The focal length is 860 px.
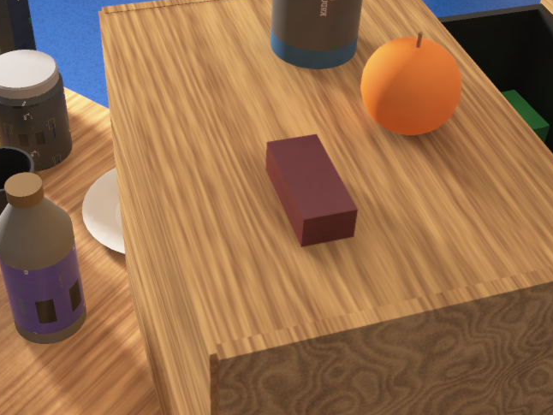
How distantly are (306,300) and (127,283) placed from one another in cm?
44.9

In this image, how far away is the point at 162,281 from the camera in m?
0.556

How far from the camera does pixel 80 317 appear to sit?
31.90 inches

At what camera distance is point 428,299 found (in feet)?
1.464

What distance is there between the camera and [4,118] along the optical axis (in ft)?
3.013

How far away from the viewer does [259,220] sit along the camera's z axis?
0.484m

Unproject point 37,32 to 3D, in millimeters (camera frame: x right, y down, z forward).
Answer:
(-665, -485, 2380)

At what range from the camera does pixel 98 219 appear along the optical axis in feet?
2.974

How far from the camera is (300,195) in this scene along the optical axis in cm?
46.9

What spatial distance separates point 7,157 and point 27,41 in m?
0.184

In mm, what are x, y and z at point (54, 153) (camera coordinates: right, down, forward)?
(-249, -61, 963)

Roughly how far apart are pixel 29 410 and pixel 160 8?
365mm

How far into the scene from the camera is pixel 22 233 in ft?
2.347

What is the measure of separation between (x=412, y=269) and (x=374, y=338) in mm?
45

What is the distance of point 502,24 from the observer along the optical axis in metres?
0.746

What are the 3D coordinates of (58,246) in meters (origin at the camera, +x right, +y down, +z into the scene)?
(-0.185, 0.033, 0.730)

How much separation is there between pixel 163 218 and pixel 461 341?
0.596 ft
